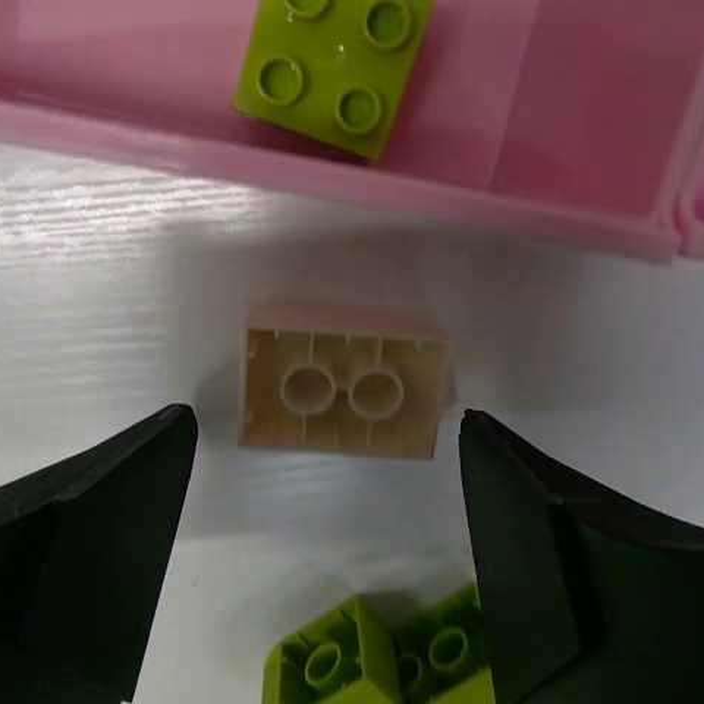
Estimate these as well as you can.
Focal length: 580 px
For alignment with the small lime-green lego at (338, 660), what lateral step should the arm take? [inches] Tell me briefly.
Something like 0.2 in to the right.
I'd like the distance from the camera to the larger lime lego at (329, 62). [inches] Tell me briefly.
Estimated at 4.4 in.
